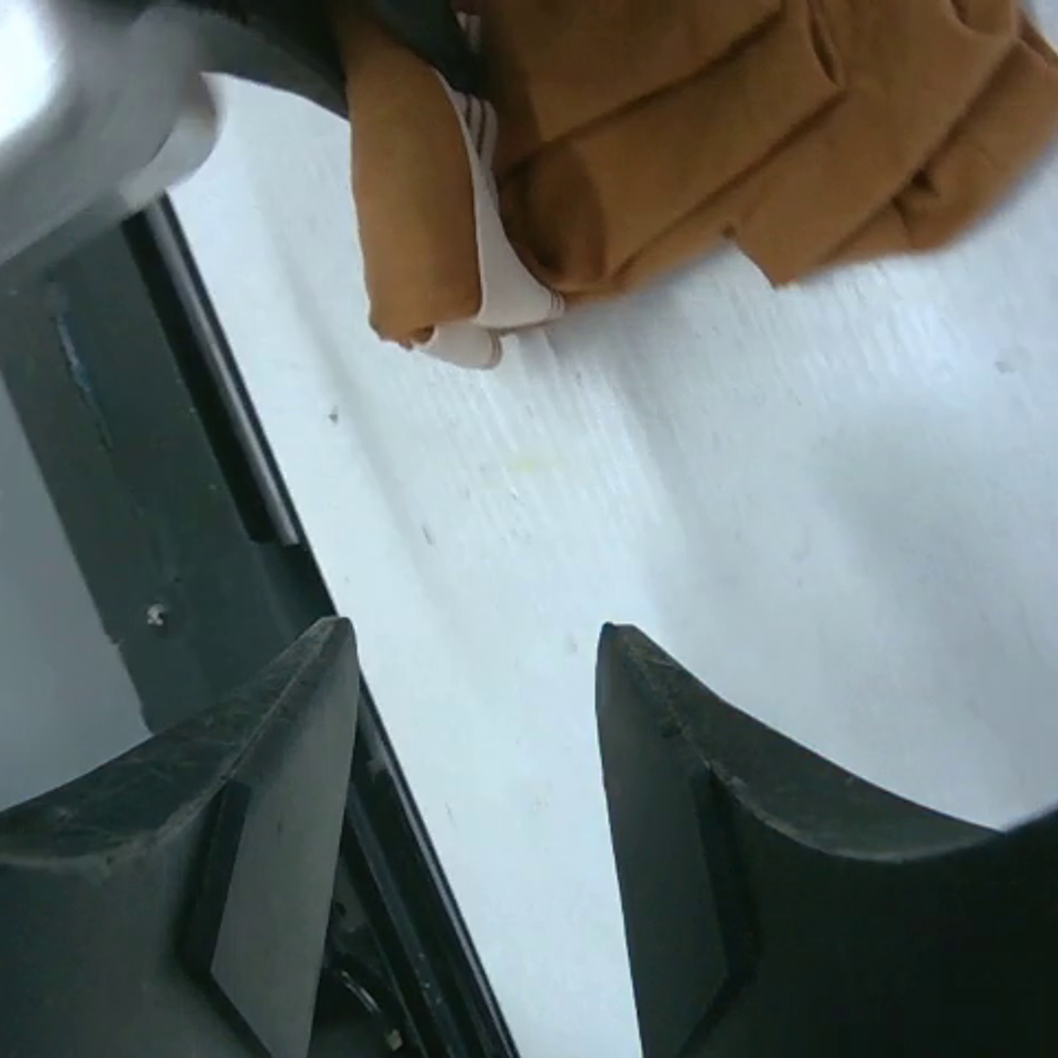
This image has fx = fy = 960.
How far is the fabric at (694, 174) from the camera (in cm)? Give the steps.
Actual size ~ 12.8 cm
Endpoints: (353, 174), (1023, 174)
Apparent size = 1023 - 353 = 670 px
Depth = focal length * actual size / apparent size = 960 * 12.8 / 670 = 18.3 cm
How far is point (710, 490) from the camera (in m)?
0.226
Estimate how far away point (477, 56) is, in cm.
21.7
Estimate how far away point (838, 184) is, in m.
0.175
